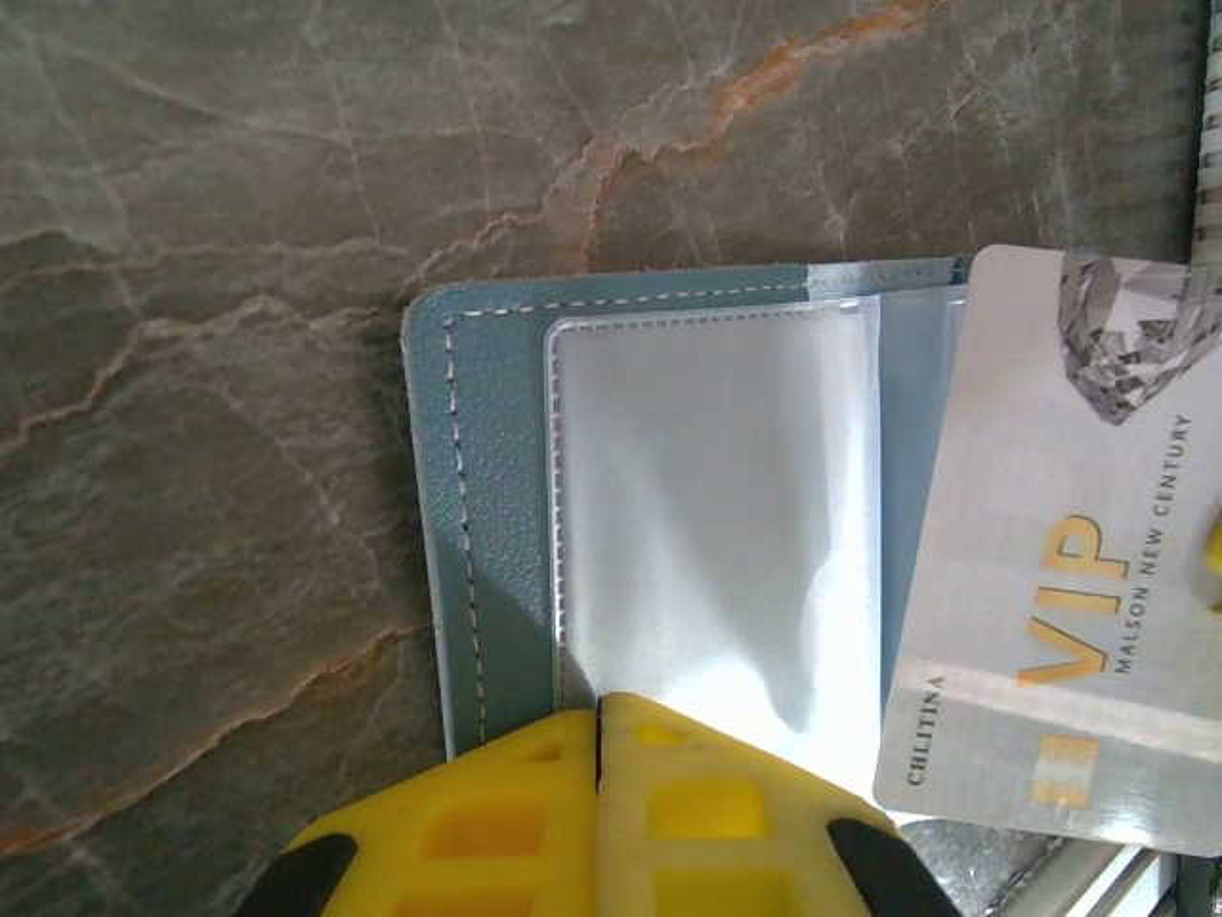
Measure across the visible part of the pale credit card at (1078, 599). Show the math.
Real size ≈ 8.3 cm
Edges: (1046, 832), (1127, 261)
Size in the image = √((1127 - 1046)² + (832 - 261)²) = 577 px
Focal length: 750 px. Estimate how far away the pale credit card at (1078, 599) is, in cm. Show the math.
Depth = focal length × real size / size in the image = 750 × 8.3 / 577 = 10.8 cm
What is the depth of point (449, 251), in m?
0.080
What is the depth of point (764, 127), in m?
0.107
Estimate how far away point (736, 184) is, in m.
0.105
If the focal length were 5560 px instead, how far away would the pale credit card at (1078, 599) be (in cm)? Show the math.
Depth = focal length × real size / size in the image = 5560 × 8.3 / 577 = 80.0 cm
